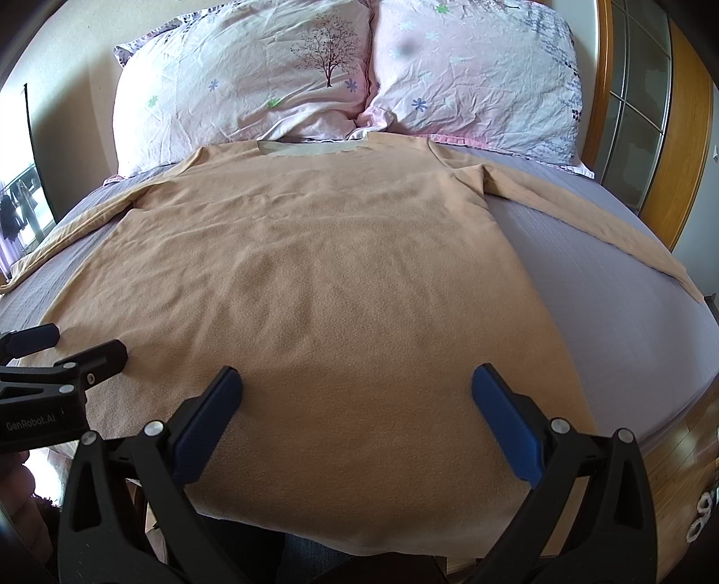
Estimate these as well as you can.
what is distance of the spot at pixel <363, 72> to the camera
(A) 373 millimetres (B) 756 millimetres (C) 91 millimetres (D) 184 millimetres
(A)
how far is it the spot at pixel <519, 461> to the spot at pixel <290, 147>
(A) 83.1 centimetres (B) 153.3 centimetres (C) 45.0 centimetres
(C)
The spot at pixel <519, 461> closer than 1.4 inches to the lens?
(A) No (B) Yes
(A)
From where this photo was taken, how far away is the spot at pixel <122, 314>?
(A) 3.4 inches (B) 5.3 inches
(B)
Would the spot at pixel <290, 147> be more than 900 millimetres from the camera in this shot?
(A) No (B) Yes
(A)
